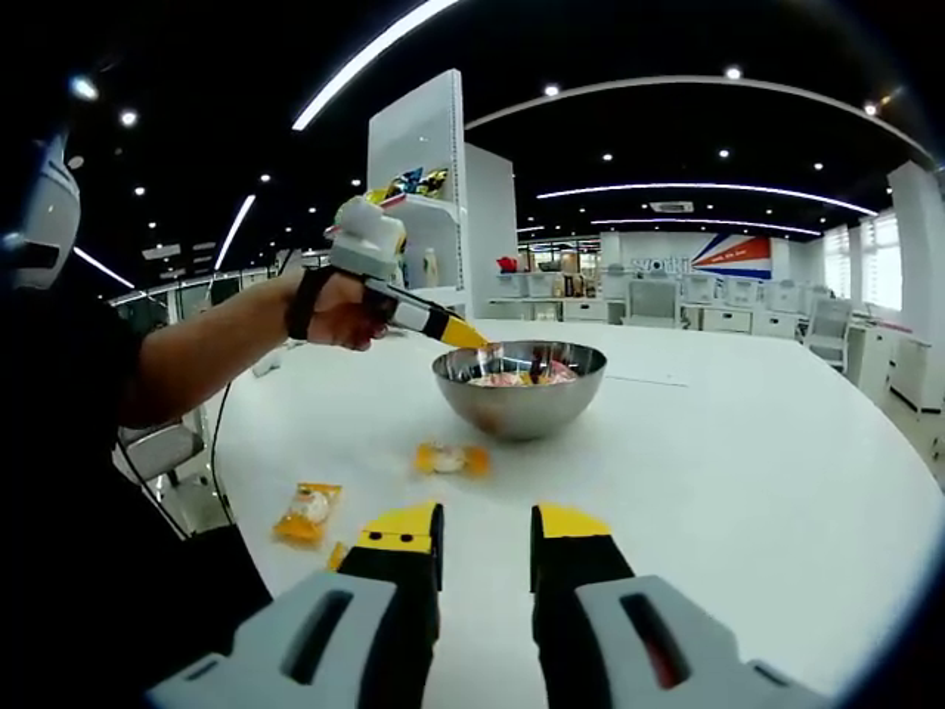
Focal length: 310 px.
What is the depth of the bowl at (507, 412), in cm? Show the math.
Real size ≈ 15.5 cm
Opposite edges: (442, 390), (597, 390)
Apparent size = 597 - 442 = 155 px
Depth = focal length * real size / apparent size = 310 * 15.5 / 155 = 31.0 cm
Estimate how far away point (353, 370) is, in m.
0.706
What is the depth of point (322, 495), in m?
0.227
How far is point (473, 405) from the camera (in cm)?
29.1
